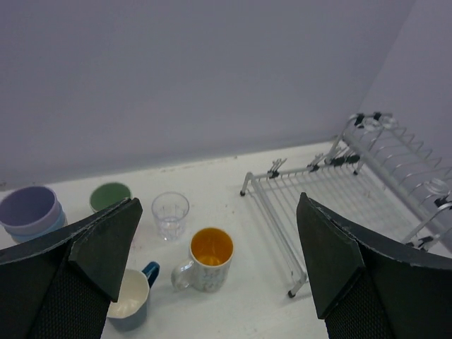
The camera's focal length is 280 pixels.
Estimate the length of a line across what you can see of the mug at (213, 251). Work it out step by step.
Real span ≈ 13.3 cm
Endpoints: (192, 286), (225, 232)
Span in pixels = √((225 - 192)² + (286 - 232)²) = 63 px
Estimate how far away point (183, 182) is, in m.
0.780
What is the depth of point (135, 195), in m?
0.725
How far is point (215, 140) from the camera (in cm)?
86.9
